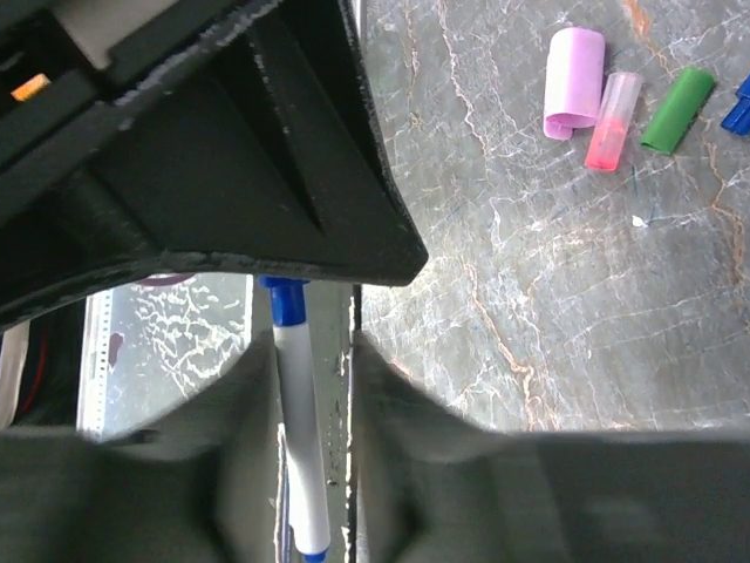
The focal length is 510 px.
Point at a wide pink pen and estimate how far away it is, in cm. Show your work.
Pixel: (625, 82)
Edges: (600, 171), (627, 72)
Span in pixels = √((627 − 600)² + (171 − 72)²) = 103 px
True span ≈ 4.1 cm
Depth = focal length × true span ÷ span in pixels = 510 × 4.1 ÷ 103 = 20.3 cm
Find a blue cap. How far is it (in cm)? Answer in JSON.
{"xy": [290, 307], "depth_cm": 12.5}
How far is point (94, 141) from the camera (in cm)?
6.9
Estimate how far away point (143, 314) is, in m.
0.59
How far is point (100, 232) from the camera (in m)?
0.08
